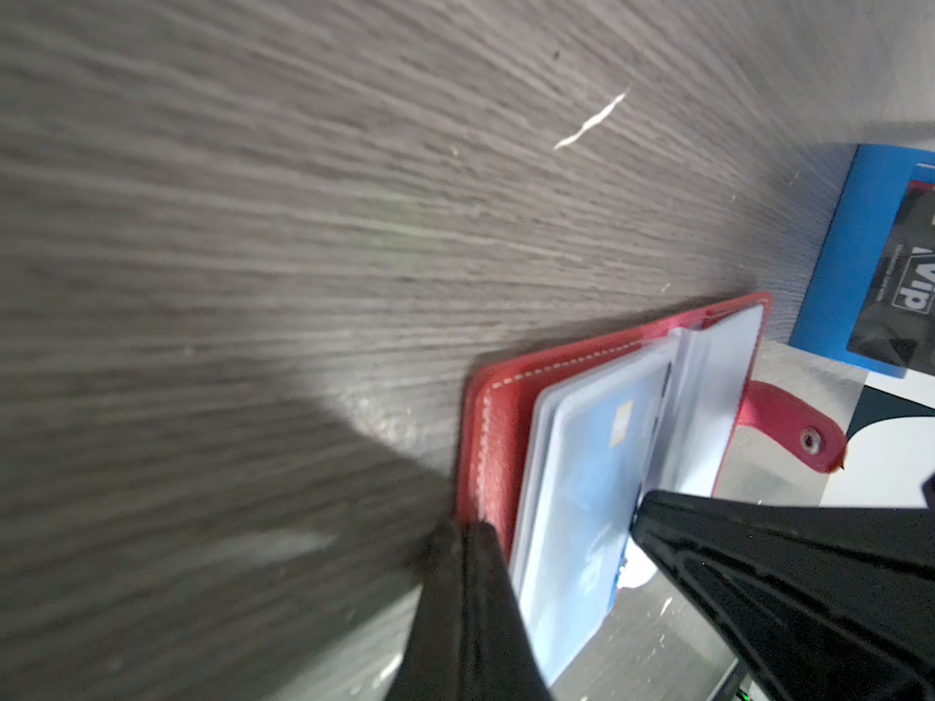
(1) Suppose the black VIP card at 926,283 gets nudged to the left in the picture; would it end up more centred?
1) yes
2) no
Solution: 1
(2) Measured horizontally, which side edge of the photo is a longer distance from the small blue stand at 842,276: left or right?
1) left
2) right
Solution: 1
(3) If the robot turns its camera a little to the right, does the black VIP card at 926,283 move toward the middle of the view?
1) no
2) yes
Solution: 2
